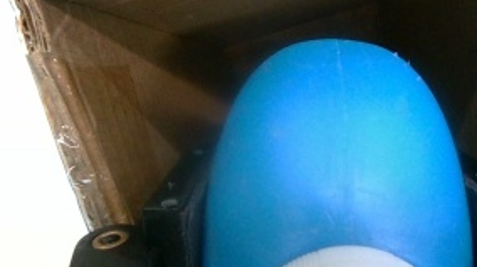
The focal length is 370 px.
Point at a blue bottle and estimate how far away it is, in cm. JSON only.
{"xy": [335, 173], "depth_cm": 7.0}
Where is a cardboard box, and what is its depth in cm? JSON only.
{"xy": [155, 20], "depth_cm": 10.4}
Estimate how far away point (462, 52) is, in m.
0.112
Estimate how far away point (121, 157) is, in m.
0.081
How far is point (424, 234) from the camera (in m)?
0.070
